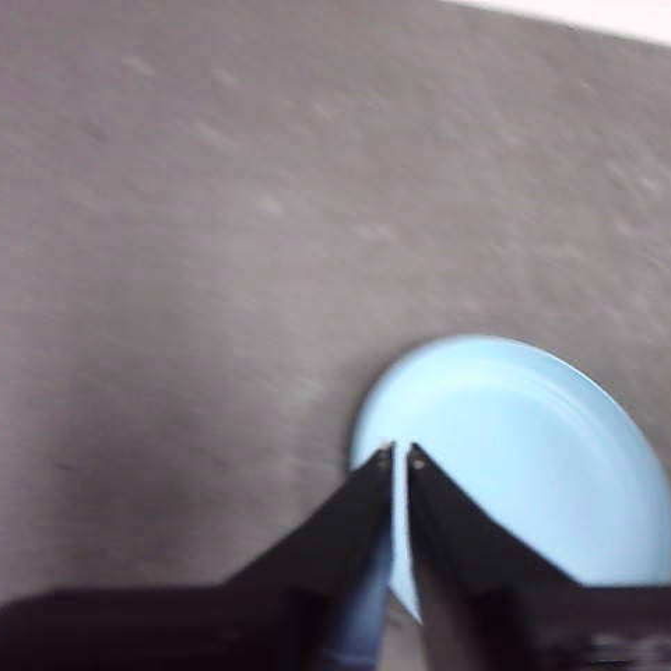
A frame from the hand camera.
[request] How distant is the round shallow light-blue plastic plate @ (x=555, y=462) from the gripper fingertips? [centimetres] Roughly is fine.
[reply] 31 centimetres
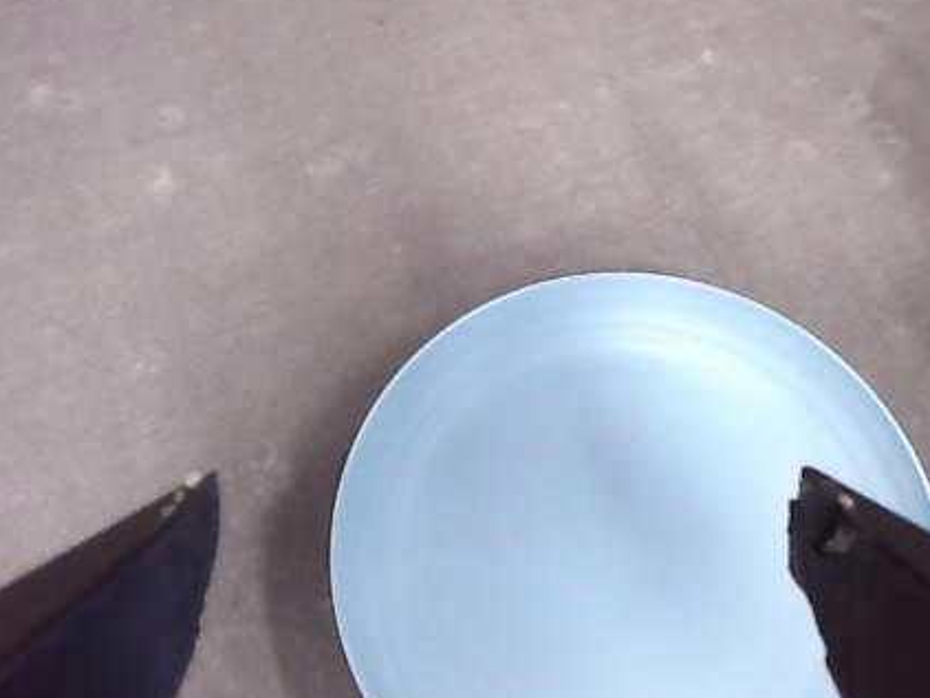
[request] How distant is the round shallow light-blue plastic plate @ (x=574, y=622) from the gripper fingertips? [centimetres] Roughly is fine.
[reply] 23 centimetres
